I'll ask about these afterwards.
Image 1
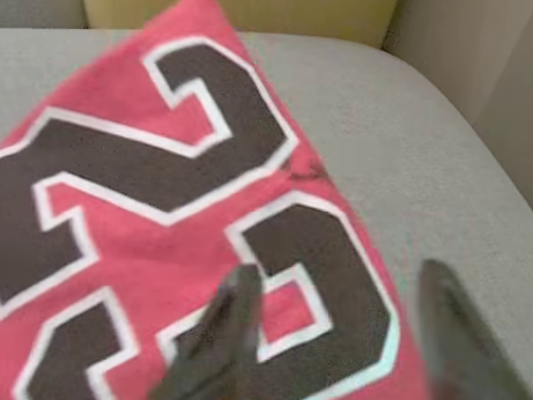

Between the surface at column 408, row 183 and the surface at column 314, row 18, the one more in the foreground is the surface at column 408, row 183.
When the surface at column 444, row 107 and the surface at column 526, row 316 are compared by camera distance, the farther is the surface at column 444, row 107.
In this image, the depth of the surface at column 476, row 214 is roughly 35 cm.
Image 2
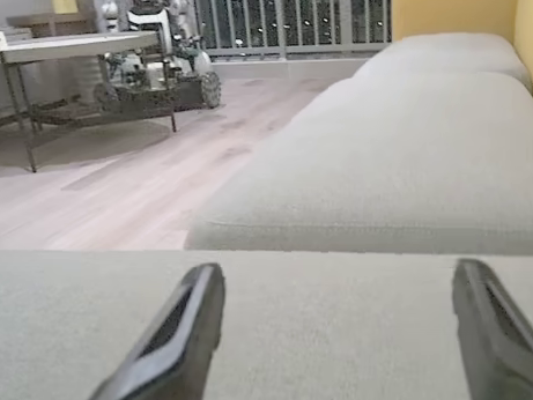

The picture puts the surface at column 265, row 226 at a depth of 71 cm.
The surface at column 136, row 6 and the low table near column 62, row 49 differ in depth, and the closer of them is the low table near column 62, row 49.
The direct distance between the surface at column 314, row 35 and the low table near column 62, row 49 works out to 229 cm.
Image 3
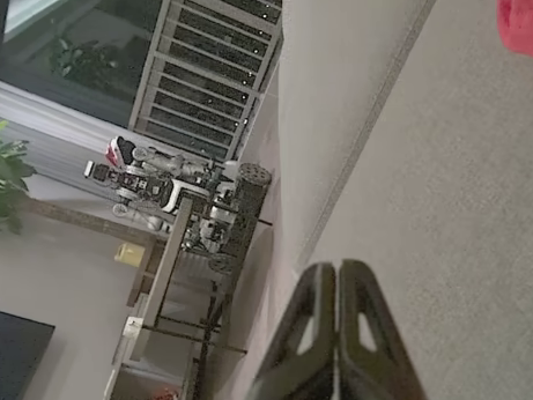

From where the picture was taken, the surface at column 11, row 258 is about 358 cm away.
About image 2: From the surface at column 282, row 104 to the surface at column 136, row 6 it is 90 cm.
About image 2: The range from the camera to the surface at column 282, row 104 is 323 cm.
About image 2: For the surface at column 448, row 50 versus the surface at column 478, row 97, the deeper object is the surface at column 448, row 50.
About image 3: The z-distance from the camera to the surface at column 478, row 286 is 23 cm.
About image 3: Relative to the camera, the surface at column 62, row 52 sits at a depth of 441 cm.
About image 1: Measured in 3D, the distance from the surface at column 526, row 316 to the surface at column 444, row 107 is 21 cm.
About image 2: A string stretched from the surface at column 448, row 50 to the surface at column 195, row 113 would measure 158 cm.
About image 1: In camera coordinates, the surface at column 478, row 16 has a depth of 48 cm.
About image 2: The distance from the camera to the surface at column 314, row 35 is 418 cm.
